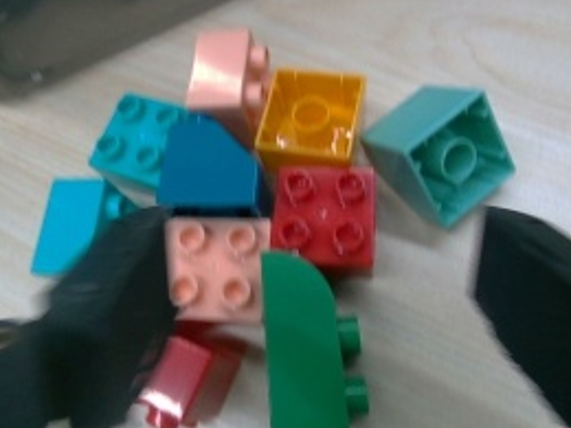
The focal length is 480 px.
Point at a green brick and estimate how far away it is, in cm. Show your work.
Pixel: (308, 345)
Edge pixels: (267, 345), (357, 337)
Apparent size = √((357 - 267)² + (345 - 337)²) = 90 px
Real size ≈ 2.4 cm
Distance = focal length × real size / apparent size = 480 × 2.4 / 90 = 12.8 cm
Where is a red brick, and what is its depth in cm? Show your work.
Pixel: (323, 214)
Edge pixels: (273, 219), (374, 219)
Apparent size = 374 - 273 = 101 px
Real size ≈ 3.1 cm
Distance = focal length × real size / apparent size = 480 × 3.1 / 101 = 14.7 cm
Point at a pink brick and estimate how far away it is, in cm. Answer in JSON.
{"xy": [216, 271], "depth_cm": 14.7}
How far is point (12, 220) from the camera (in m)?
0.190
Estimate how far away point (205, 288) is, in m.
0.146
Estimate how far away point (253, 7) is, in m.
0.210
